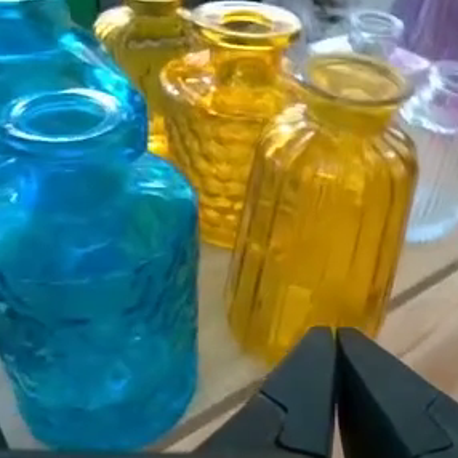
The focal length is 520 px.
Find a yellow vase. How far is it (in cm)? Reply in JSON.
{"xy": [332, 181], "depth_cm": 16.7}
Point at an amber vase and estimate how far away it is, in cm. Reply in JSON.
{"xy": [140, 29], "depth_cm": 23.6}
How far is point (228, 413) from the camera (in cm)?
19.2
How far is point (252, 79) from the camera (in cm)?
20.7
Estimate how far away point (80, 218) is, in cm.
12.1
